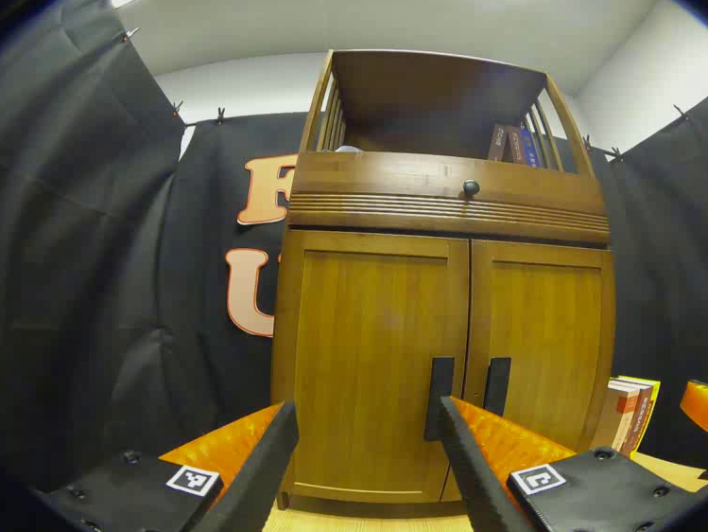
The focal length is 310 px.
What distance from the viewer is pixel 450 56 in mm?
587

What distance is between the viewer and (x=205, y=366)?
98.8 cm

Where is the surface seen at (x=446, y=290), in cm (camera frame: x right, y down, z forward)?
(13.3, 4.0, 42.0)

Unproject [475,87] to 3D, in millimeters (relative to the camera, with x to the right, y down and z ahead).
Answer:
(342, -582, 674)

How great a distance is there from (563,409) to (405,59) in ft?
3.115

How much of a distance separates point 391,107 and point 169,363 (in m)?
1.220

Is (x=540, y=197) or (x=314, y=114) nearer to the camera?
(x=540, y=197)

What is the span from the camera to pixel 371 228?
1.478 feet

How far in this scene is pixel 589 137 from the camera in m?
1.043

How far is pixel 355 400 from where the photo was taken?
0.400 meters

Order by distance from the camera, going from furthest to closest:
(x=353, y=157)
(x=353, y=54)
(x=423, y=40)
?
1. (x=423, y=40)
2. (x=353, y=54)
3. (x=353, y=157)

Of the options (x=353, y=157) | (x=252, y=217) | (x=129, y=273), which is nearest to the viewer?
(x=353, y=157)

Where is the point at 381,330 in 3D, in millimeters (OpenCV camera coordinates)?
(38, 104, 417)

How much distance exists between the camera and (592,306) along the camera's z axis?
0.372 meters

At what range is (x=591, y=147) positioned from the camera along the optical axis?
3.255 ft

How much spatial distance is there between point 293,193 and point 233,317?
2.235ft

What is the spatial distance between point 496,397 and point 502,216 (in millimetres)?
308

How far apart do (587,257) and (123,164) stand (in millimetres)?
1276

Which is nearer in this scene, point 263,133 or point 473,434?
point 473,434

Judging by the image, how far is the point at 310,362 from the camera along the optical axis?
16.27 inches

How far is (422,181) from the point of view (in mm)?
462

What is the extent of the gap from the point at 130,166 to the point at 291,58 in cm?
200.6

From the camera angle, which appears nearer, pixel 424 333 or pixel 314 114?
pixel 424 333
